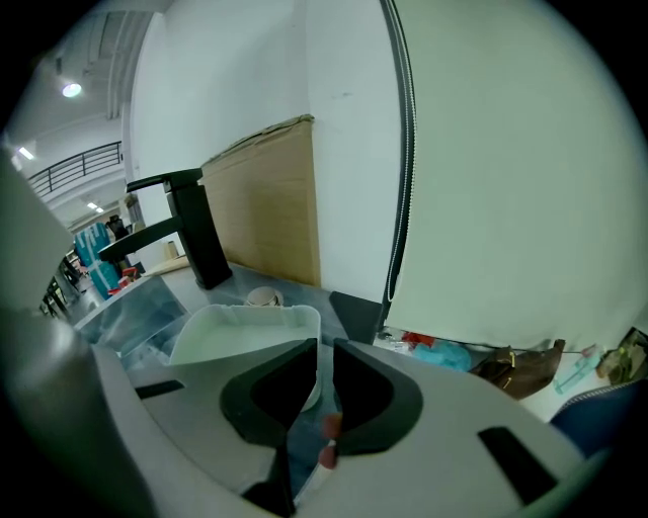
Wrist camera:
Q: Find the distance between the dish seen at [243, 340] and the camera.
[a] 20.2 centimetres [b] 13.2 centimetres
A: [b] 13.2 centimetres
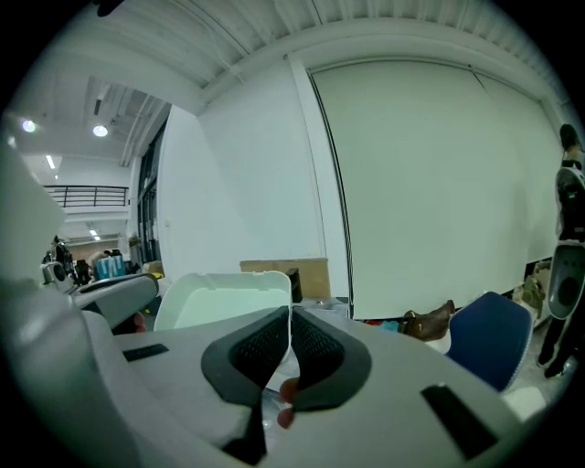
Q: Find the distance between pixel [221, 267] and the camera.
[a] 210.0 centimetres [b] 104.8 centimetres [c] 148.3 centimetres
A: [b] 104.8 centimetres
